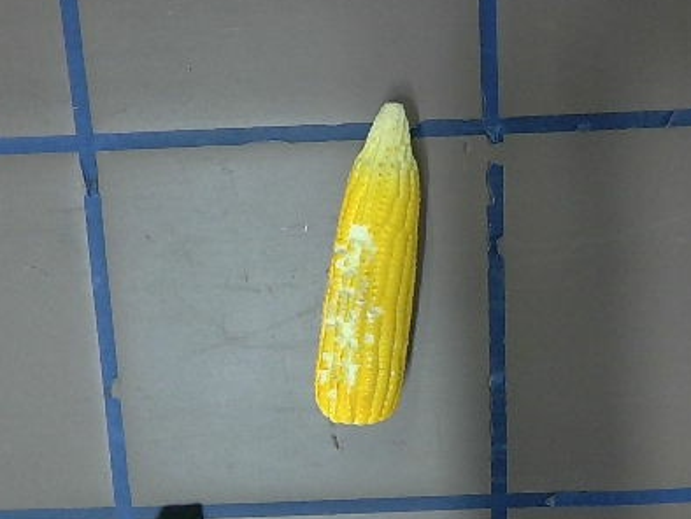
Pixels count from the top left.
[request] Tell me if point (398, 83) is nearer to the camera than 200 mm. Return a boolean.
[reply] False
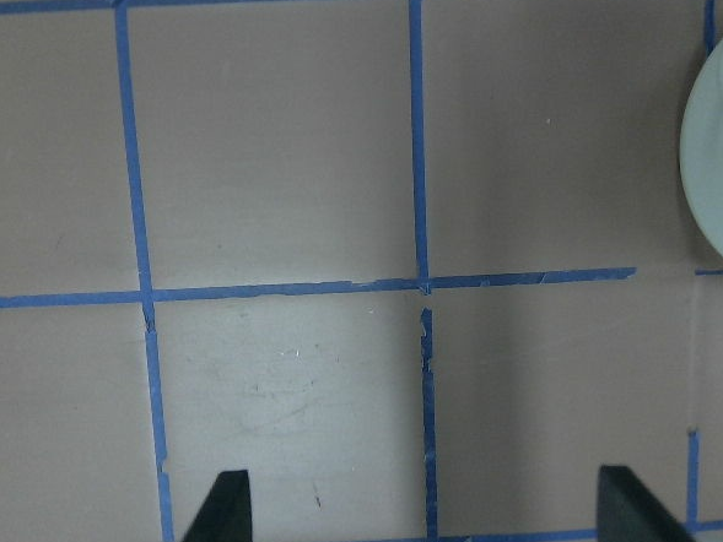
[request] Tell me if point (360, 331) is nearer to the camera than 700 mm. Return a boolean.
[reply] True
